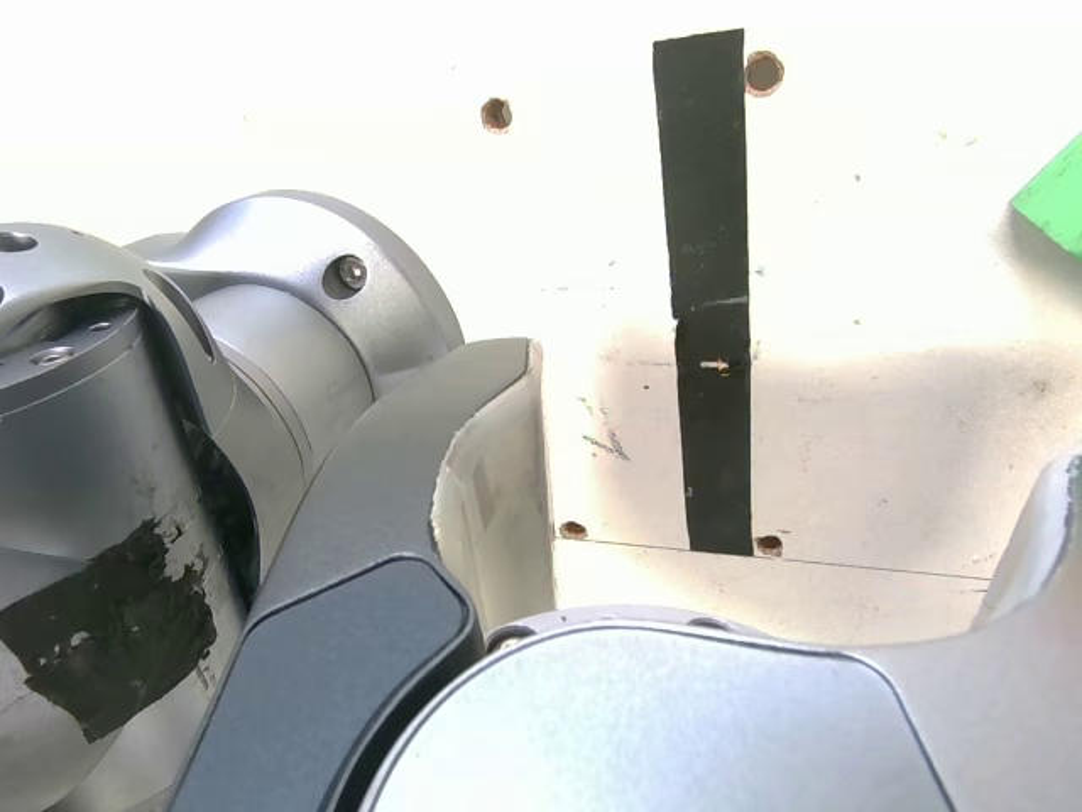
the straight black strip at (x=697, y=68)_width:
0.019 m
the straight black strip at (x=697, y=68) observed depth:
0.148 m
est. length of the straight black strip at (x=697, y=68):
0.147 m
